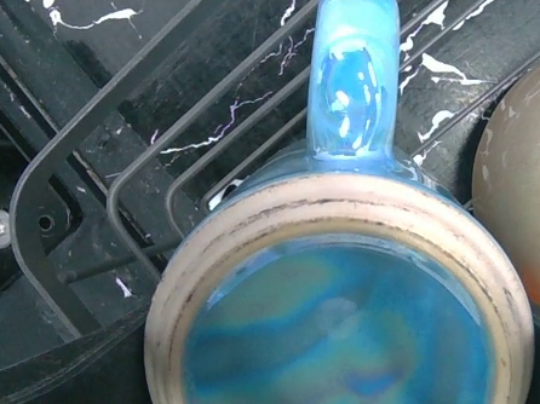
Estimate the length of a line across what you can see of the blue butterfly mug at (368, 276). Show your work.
Real size ≈ 7.0 cm
Edge pixels: (228, 197), (531, 368)
Size in the image = √((531 − 228)² + (368 − 197)²) = 348 px
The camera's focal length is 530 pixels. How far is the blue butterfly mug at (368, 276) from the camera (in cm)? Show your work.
Depth = focal length × real size ÷ size in the image = 530 × 7.0 ÷ 348 = 10.7 cm
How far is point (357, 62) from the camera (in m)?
0.112
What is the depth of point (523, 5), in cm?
22.6
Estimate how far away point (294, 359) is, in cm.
10.7
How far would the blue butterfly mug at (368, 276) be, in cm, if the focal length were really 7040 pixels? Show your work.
Depth = focal length × real size ÷ size in the image = 7040 × 7.0 ÷ 348 = 141.6 cm
